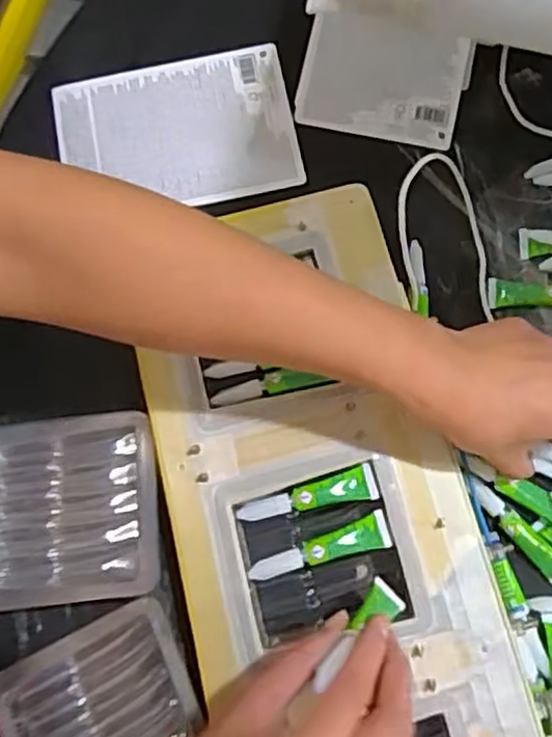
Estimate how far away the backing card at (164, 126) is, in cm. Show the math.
Edge pixels: (61, 161), (293, 115)
True size ≈ 17.2 cm
Size in pixels = √((293 - 61)² + (161 - 115)²) = 237 px
Focal length ≈ 720 px
Distance from the camera = focal length · true size / size in pixels = 720 · 17.2 / 237 = 52.3 cm
